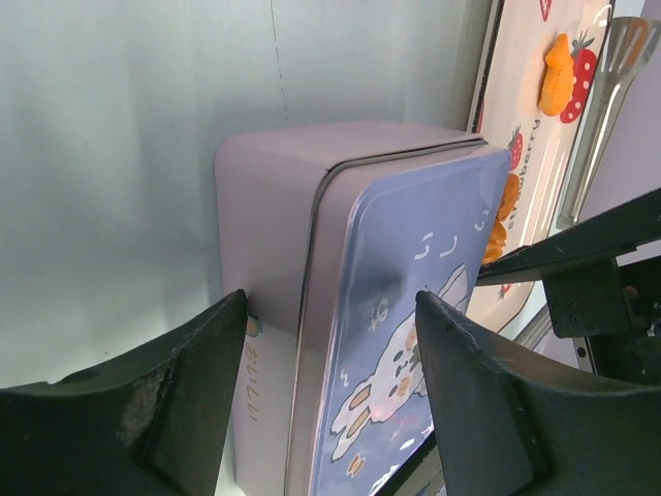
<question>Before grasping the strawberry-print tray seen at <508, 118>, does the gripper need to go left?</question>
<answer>No</answer>
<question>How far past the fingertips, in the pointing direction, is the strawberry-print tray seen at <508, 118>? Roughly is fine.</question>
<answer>20 cm forward.</answer>
